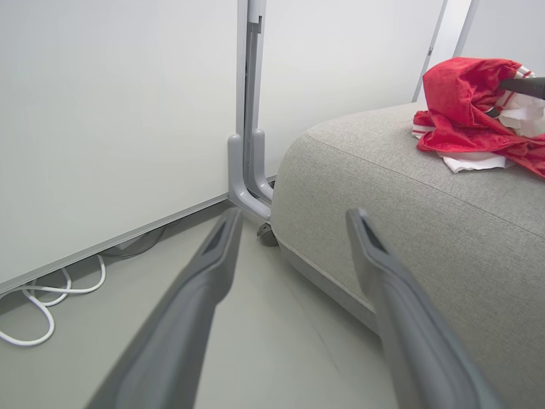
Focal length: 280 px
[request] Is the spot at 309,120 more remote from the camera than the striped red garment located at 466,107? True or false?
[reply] True.
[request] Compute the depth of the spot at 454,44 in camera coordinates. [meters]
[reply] Estimated at 1.15 meters.
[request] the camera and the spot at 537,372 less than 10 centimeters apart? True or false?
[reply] False.
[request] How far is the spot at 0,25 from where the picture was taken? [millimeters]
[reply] Estimated at 359 millimeters.
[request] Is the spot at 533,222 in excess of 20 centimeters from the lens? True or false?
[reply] True.
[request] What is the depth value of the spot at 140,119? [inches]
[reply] 21 inches.
